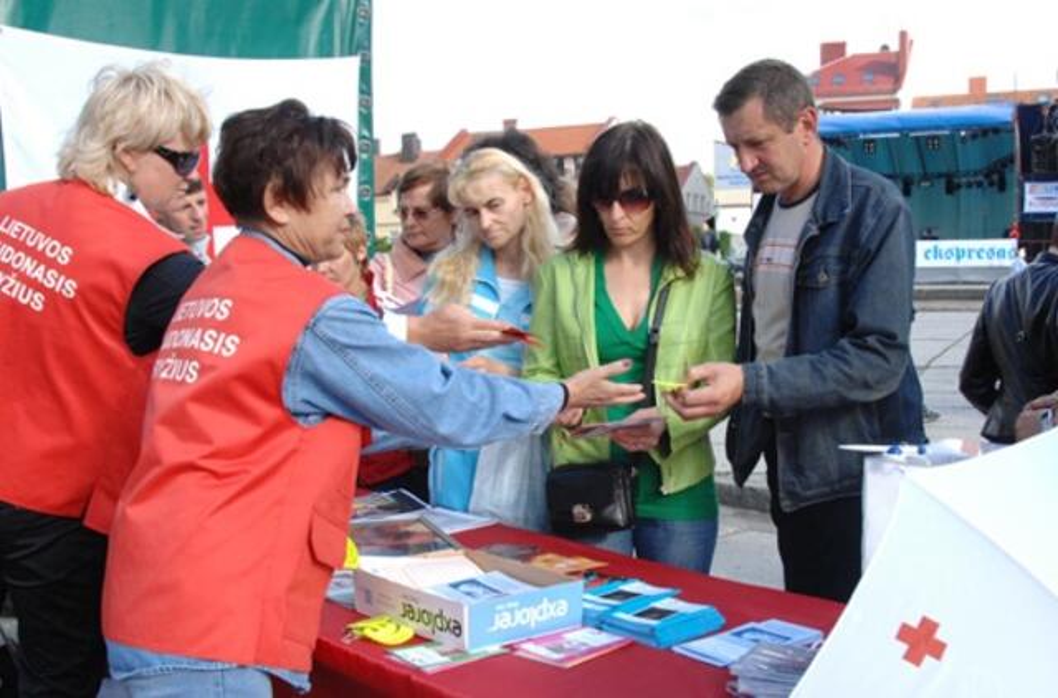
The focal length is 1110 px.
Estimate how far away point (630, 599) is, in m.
2.158
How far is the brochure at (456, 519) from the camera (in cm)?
286.6
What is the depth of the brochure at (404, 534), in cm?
247.3
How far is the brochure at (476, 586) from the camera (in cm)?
203.9
